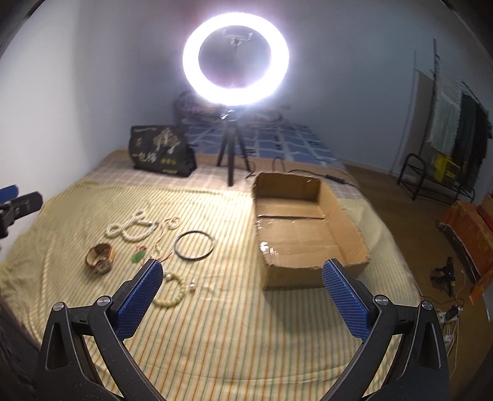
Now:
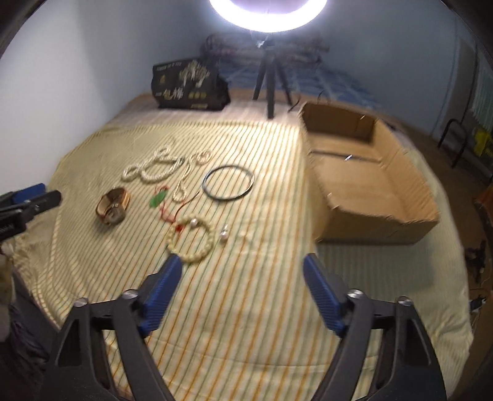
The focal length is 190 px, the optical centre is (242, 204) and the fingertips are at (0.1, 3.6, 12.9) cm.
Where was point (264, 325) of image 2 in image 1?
[227, 350]
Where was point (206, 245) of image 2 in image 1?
[179, 294]
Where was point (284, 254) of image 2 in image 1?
[238, 299]
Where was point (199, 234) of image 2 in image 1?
[173, 286]
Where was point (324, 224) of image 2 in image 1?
[265, 276]
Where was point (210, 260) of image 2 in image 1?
[183, 305]
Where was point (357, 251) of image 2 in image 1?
[298, 294]
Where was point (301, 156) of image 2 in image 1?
[253, 222]
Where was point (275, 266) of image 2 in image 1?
[232, 308]
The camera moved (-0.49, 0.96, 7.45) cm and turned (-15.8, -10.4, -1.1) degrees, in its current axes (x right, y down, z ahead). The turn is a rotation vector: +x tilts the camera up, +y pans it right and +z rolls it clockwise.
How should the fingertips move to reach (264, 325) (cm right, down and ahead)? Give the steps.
Match in image 1: (227, 350)
Lens distortion: too large to triangulate
Depth ≈ 15.0 cm
Right of the camera ≈ 2.0 cm
Down from the camera ≈ 11.2 cm
Offset = (right, down, depth) − fingertips = (2.0, 11.2, 15.0) − (0.1, 3.6, 12.9) = (1.9, 7.6, 2.1) cm
If I closed now, would that point be between the fingertips? no
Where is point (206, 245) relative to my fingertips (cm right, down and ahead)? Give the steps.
Match in image 1: (179, 294)
Lens distortion: too large to triangulate
Depth ≈ 20.7 cm
Right of the camera ≈ -4.0 cm
Down from the camera ≈ 4.6 cm
Offset = (right, down, depth) − fingertips = (-4.0, 4.6, 20.7) − (0.1, 3.6, 12.9) = (-4.1, 1.0, 7.8) cm
If I closed now, would that point be between the fingertips? no
